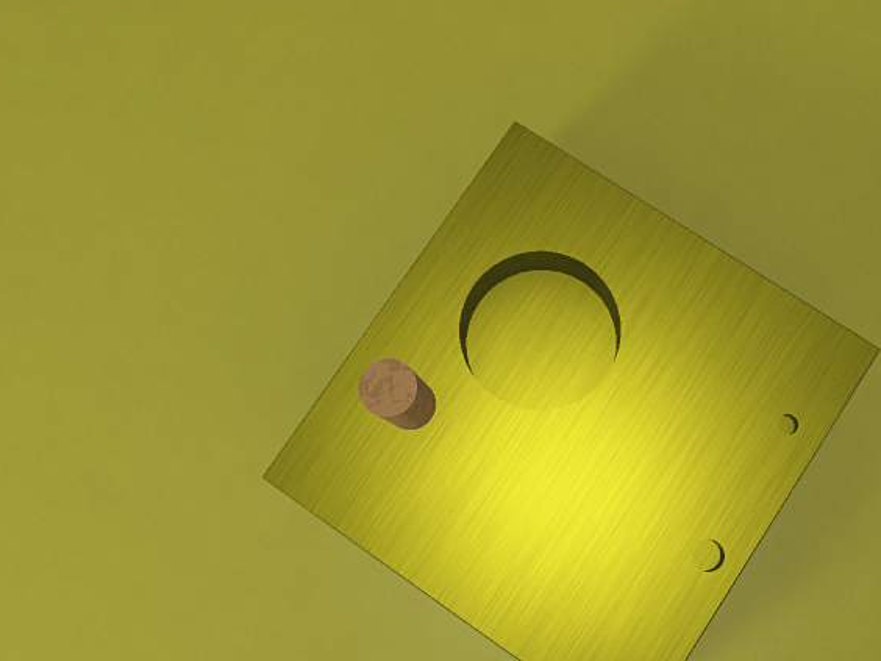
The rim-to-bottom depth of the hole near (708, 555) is 8 mm.
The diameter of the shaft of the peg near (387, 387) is 16 mm.
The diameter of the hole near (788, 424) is 6 mm.
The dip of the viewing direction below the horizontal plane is 77°.
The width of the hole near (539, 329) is 50 mm.
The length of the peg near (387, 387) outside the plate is 40 mm.
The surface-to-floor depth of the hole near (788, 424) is 5 mm.
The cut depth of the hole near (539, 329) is 24 mm.
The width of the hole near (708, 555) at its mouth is 9 mm.
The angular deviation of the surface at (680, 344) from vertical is 90°.
